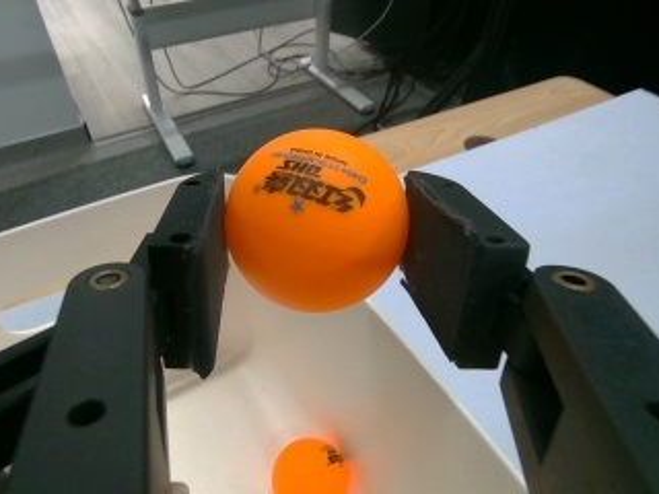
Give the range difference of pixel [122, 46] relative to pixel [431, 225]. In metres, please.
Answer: 2.080 metres farther.
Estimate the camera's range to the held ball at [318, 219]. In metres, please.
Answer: Maybe 0.093 metres.
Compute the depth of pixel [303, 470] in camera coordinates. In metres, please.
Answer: About 0.227 metres from the camera.
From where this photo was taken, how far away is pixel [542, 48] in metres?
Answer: The depth is 1.480 metres.
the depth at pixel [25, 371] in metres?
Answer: It's about 0.069 metres away.
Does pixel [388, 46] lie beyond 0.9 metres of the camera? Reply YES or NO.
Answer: YES.
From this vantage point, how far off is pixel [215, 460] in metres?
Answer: I'd say 0.247 metres.
